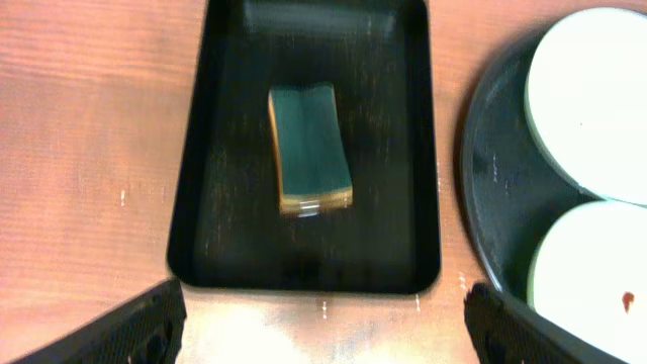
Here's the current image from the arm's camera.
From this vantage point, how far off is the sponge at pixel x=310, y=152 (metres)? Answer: 0.255
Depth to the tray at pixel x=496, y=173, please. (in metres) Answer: 0.290
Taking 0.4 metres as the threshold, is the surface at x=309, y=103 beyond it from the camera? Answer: no
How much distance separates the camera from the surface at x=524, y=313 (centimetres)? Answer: 7.1
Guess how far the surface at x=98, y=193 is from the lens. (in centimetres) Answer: 26.2
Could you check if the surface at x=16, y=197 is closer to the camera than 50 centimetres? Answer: yes
